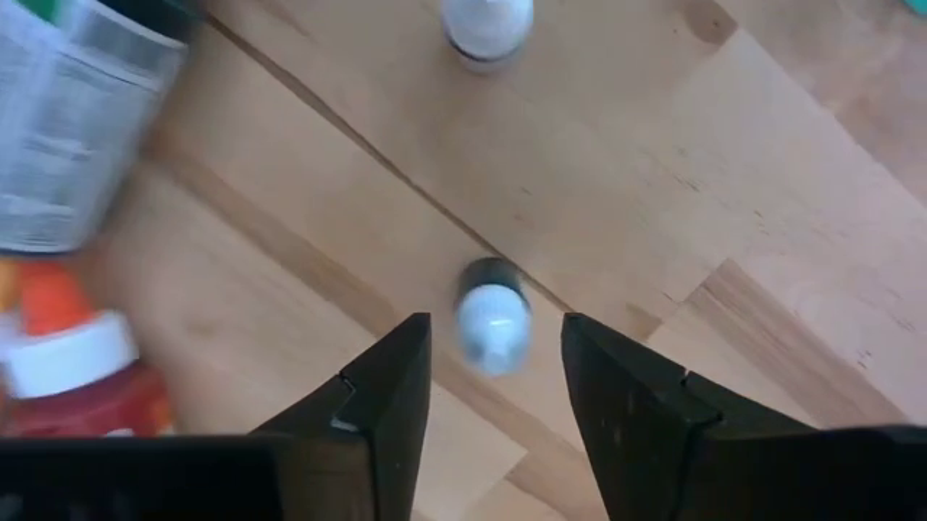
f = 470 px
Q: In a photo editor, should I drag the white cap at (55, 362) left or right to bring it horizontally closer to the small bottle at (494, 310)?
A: Right
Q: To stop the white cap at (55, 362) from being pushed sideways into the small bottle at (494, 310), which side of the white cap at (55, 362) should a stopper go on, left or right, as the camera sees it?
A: Right
